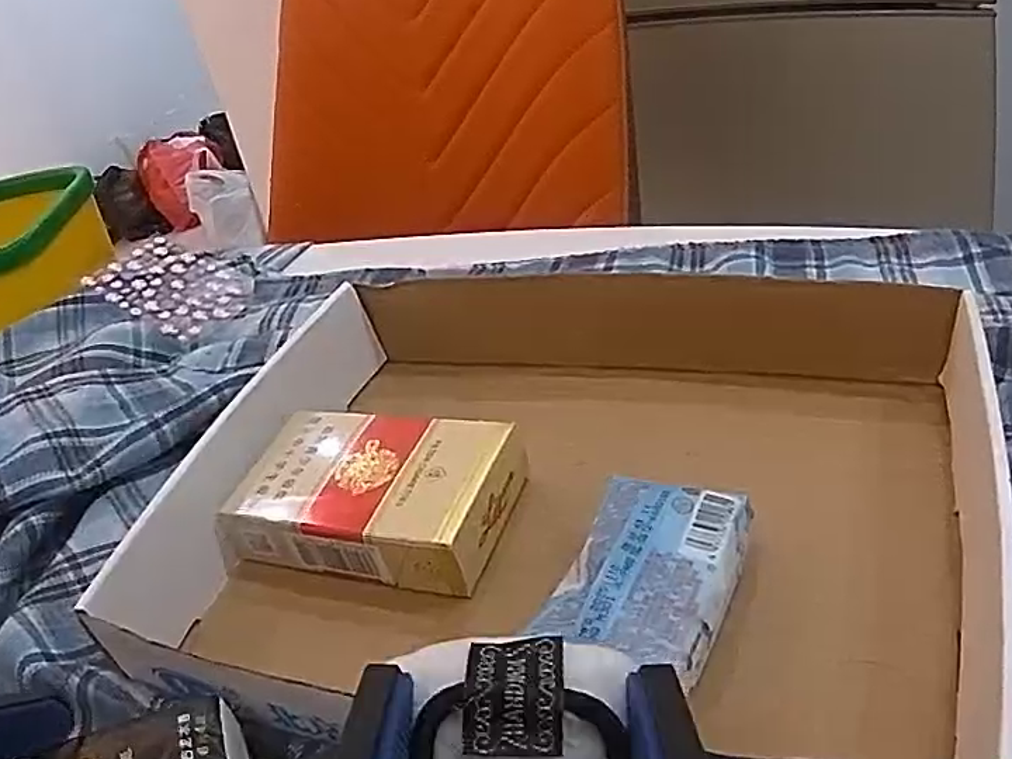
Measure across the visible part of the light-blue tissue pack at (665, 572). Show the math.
Actual size ≈ 4.0 cm
Endpoints: (587, 544), (733, 597)
Apparent size = √((733 − 587)² + (597 − 544)²) = 155 px
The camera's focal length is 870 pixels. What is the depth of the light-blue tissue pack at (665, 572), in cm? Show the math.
Depth = focal length × actual size ÷ apparent size = 870 × 4.0 ÷ 155 = 22.5 cm
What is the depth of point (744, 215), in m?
1.044
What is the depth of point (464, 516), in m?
0.250
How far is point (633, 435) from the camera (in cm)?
29.7
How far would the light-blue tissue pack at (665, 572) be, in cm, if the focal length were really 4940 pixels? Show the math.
Depth = focal length × actual size ÷ apparent size = 4940 × 4.0 ÷ 155 = 127.5 cm
